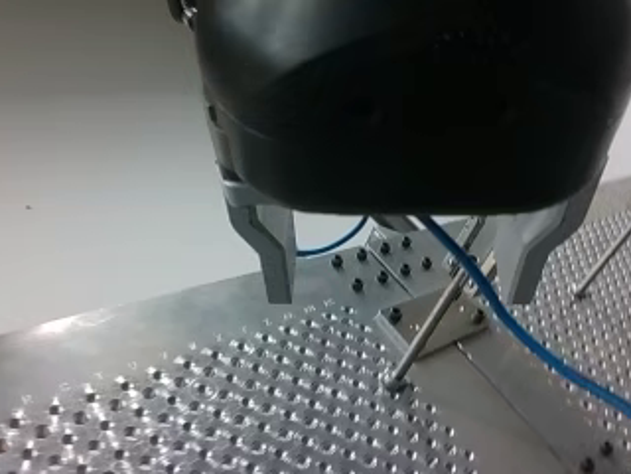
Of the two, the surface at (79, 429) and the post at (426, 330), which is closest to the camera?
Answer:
surface at (79, 429)
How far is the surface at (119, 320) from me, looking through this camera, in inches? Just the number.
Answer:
15.7
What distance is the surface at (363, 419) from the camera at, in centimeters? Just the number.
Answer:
39.8
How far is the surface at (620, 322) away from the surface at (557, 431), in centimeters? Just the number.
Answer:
20.0
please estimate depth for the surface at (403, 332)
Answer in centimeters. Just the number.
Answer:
46.9
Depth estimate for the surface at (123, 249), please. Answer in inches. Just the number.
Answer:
58.1
